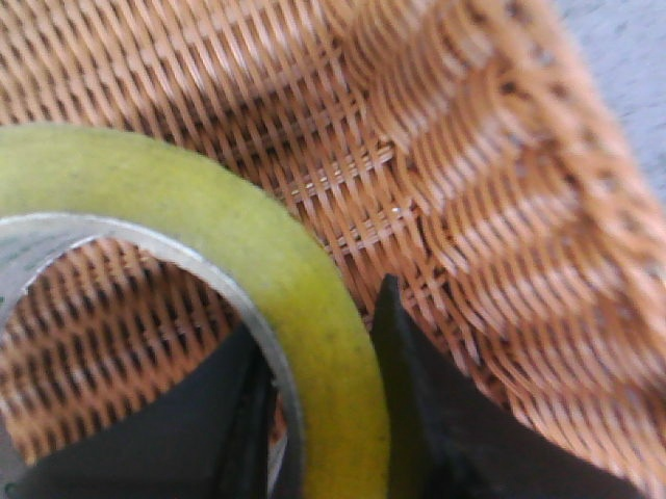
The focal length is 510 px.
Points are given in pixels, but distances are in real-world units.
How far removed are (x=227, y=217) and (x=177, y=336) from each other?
98 millimetres

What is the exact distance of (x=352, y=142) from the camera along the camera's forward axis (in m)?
0.17

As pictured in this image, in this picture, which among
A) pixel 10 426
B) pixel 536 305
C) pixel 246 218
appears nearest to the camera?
pixel 246 218

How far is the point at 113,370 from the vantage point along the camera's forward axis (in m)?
0.17

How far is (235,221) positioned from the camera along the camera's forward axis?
0.09 metres

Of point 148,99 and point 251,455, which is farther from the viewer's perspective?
point 148,99

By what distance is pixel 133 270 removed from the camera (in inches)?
6.86

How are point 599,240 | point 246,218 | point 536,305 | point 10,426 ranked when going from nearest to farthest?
point 246,218
point 599,240
point 536,305
point 10,426

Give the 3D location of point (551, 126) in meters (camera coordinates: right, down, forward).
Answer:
(0.050, -0.023, 0.119)

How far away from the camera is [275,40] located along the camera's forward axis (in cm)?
18.0

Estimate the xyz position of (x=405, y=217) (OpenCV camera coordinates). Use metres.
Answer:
(0.024, -0.003, 0.171)

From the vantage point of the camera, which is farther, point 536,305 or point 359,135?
point 359,135

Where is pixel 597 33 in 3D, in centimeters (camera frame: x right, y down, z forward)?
(9.7, -7.1, 19.0)

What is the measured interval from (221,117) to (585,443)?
0.15m

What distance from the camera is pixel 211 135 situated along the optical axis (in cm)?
17.7

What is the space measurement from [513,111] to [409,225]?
0.06 metres

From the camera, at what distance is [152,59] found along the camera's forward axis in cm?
18.1

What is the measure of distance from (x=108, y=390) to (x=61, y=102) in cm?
10.2

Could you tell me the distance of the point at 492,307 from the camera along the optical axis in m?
0.15

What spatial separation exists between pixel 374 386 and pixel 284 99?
0.372 feet

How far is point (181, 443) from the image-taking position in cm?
6.4

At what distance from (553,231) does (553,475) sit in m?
0.08

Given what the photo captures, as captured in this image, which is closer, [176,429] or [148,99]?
[176,429]
